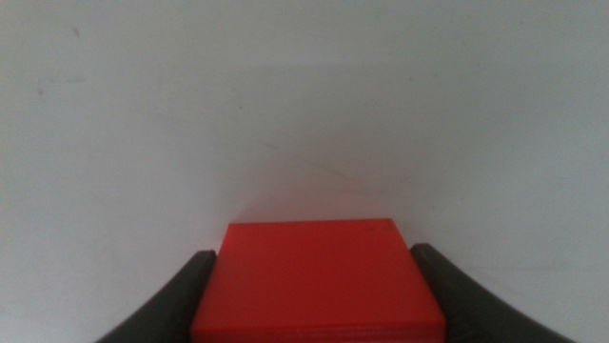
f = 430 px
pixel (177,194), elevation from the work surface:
0.0 inches
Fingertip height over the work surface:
0.6 inches
